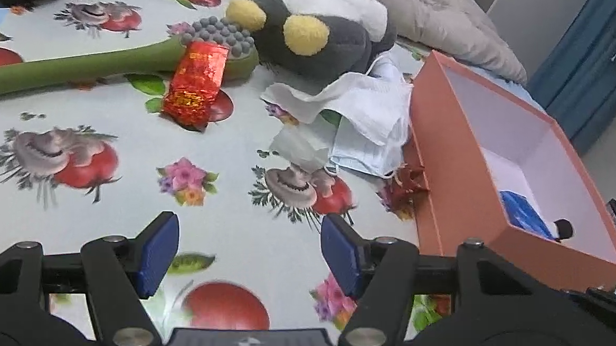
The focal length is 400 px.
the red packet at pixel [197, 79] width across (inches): 2.2
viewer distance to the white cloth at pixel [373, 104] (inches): 19.7
